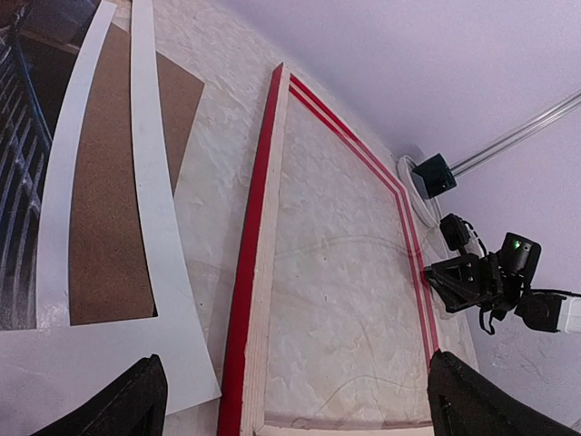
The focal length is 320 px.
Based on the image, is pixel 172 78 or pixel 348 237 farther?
pixel 348 237

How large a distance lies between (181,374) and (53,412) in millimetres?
69

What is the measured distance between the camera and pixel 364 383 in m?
0.26

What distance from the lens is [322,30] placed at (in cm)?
48.0

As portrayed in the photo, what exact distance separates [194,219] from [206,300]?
0.179 feet

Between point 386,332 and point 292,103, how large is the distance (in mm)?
313

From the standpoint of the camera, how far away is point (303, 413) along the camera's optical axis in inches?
7.68

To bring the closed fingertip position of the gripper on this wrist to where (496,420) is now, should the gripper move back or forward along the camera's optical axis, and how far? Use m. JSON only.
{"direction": "back", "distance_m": 0.041}

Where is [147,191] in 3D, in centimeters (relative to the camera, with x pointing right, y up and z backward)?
(-8.6, 1.6, -17.9)

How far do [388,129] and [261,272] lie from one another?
1.987 feet

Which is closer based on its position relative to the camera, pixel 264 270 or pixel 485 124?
pixel 264 270

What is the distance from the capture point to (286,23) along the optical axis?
0.46m

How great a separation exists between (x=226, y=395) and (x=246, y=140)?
0.22 m

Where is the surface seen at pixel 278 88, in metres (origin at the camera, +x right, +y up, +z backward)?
(-0.016, 0.154, -0.360)

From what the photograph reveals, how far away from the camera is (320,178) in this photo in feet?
1.22

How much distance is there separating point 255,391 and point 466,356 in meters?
0.56

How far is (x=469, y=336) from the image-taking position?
0.61m

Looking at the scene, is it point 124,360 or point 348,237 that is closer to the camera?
point 124,360

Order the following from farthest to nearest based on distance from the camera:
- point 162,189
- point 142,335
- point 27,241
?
1. point 162,189
2. point 142,335
3. point 27,241

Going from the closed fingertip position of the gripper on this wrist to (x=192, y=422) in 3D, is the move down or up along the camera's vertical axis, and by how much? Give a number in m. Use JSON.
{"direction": "down", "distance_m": 0.055}

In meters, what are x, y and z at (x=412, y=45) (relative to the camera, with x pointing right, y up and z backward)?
(0.228, 0.325, -0.515)

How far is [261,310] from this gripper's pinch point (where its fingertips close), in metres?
0.10

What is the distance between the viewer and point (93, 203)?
150 mm

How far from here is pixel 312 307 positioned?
0.26 metres

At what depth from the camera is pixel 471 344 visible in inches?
23.44

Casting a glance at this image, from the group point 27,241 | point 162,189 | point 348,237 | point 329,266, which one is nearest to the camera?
point 27,241

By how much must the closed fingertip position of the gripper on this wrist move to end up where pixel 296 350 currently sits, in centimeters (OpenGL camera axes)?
(0.2, -4.5, -12.6)
